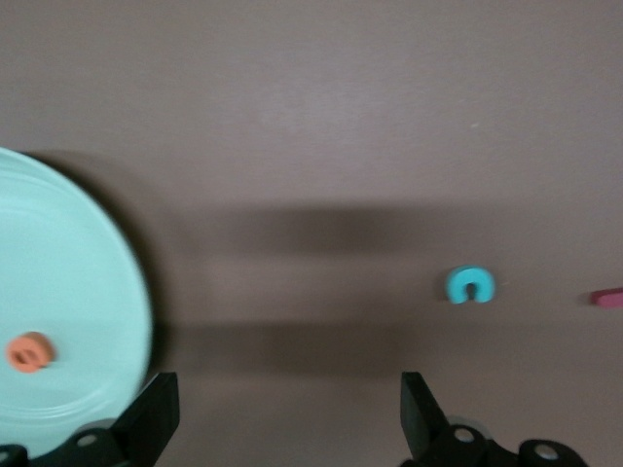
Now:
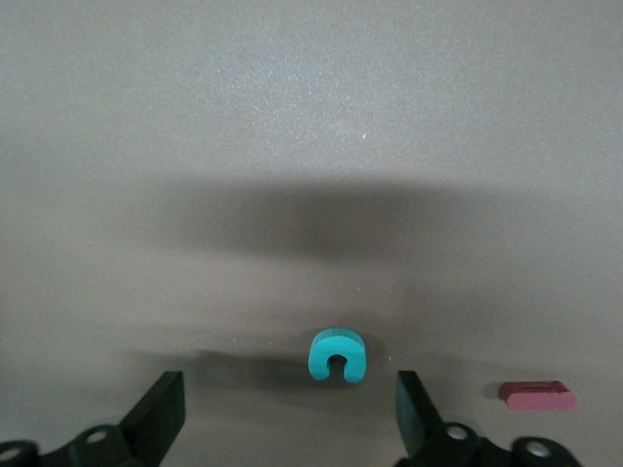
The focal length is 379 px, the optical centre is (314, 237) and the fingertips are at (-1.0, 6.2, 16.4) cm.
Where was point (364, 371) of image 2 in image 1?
[493, 293]
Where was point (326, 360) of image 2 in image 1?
[463, 287]
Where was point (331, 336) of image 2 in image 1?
[464, 269]
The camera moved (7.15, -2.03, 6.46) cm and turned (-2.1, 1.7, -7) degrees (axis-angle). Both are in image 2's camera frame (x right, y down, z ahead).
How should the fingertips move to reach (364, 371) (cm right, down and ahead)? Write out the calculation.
In image 1: (493, 293)
Lens distortion: small
Without the rotation = (493, 293) rotated by (2.1, -1.7, 7) degrees = (471, 299)
Shift in x = 471 - 364 = 107 px
Pixels from centre = 471 - 314 = 157 px
Depth = (focal length * move right - pixels from centre * move ahead) / shift = (379 * 7.15 - 157 * 6.46) / 107 = (2709.85 - 1014.22) / 107 = 1695.63 / 107 = 15.8 cm
Right of the camera = (x - centre x) * depth / focal length = (364 - 314) * 15.8 / 379 = 2.1 cm
Down from the camera = (y - centre y) * depth / focal length = (371 - 237) * 15.8 / 379 = 5.6 cm
From the fingertips = (right, down, depth) - fingertips = (2.1, 5.6, 15.8) - (-1.0, 6.2, 16.4) = (3.1, -0.6, -0.6) cm
Between the fingers? maybe
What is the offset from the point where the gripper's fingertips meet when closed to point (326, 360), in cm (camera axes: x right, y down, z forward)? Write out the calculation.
In image 1: (463, 287)
Lens distortion: small
Without the rotation = (463, 287) rotated by (2.1, -1.7, 7) degrees = (443, 289)
Shift in x = 443 - 326 = 117 px
Pixels from centre = 443 - 314 = 129 px
Depth = (focal length * move right - pixels from centre * move ahead) / shift = (379 * 7.15 - 129 * 6.46) / 117 = (2709.85 - 833.34) / 117 = 1876.51 / 117 = 16.0 cm
Right of the camera = (x - centre x) * depth / focal length = (326 - 314) * 16.0 / 379 = 0.5 cm
Down from the camera = (y - centre y) * depth / focal length = (360 - 237) * 16.0 / 379 = 5.2 cm
From the fingertips = (right, down, depth) - fingertips = (0.5, 5.2, 16.0) - (-1.0, 6.2, 16.4) = (1.5, -1.0, -0.4) cm
Between the fingers? yes
